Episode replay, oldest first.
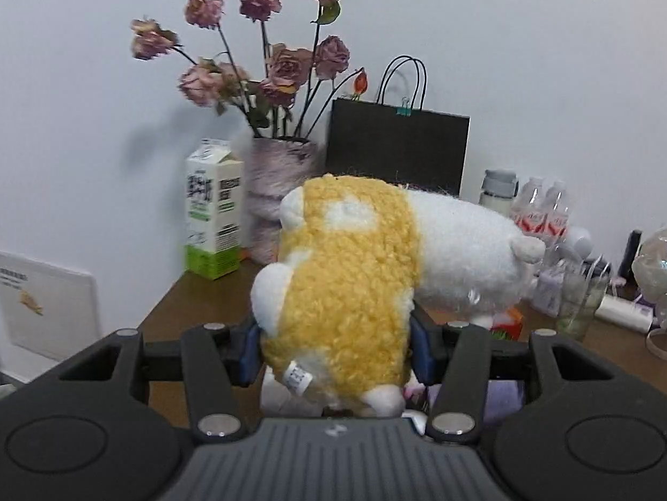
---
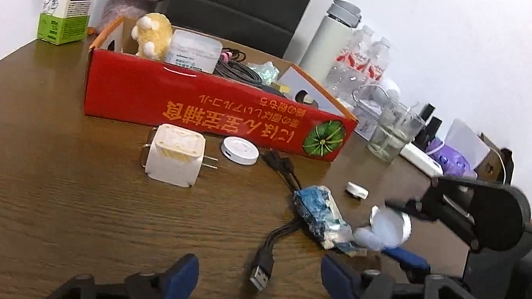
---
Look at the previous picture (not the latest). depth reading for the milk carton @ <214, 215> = 62.8 cm.
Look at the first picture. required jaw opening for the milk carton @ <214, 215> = 10.1 cm.
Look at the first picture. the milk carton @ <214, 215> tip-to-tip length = 23.4 cm.
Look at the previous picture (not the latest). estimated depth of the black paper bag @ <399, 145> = 71.0 cm.
